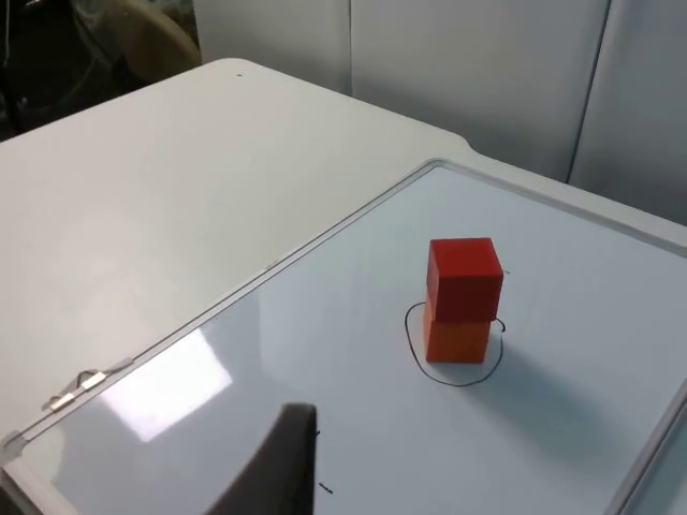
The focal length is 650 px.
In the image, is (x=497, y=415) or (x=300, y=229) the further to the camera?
(x=300, y=229)

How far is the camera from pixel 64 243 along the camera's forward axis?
721 millimetres

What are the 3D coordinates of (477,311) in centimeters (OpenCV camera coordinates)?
(10.7, 2.8, 51.8)

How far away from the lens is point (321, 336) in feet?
1.945

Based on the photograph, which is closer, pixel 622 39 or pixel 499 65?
pixel 622 39

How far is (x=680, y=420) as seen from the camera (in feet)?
1.691

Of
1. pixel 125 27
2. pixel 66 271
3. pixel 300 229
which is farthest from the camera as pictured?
pixel 125 27

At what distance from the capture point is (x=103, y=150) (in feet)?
2.907

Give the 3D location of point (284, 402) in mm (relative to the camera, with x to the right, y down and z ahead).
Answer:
(-47, 103, 533)

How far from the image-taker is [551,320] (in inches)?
23.72

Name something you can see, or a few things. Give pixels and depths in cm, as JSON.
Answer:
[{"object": "table", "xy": [130, 182], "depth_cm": 81.9}]

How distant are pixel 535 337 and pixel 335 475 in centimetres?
22.5

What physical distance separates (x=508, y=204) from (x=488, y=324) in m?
0.271

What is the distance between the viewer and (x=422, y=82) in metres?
0.963

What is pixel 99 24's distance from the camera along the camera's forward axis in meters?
2.049

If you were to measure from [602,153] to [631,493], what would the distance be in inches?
19.04

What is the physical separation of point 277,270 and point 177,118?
1.336ft

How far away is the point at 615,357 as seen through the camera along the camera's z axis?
56.6 centimetres
